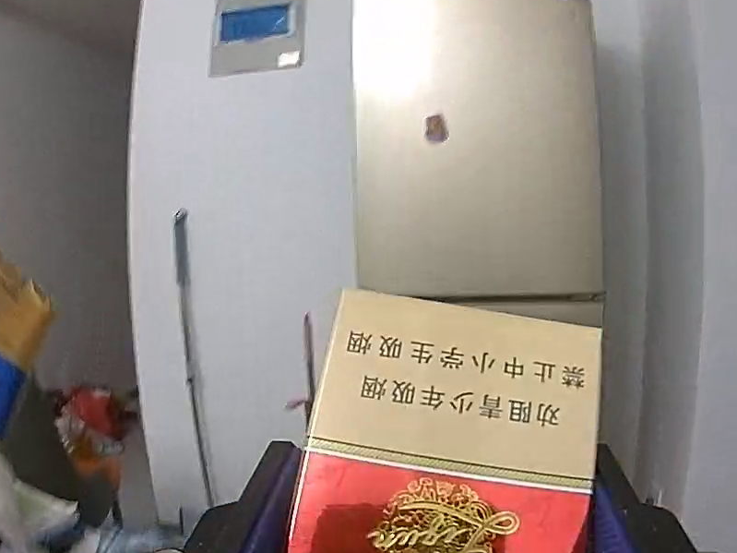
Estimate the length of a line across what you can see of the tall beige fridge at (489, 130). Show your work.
Real span ≈ 50.6 cm
Edges: (357, 133), (597, 129)
Span in pixels = sqrt((597 - 357)^2 + (133 - 129)^2) = 240 px
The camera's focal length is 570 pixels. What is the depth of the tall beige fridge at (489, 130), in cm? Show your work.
Distance from the camera = focal length * real span / span in pixels = 570 * 50.6 / 240 = 120.2 cm
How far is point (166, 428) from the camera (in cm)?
182.8
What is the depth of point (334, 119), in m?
1.661
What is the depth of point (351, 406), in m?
0.108
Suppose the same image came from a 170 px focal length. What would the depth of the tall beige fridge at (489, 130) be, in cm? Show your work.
Distance from the camera = focal length * real span / span in pixels = 170 * 50.6 / 240 = 35.8 cm
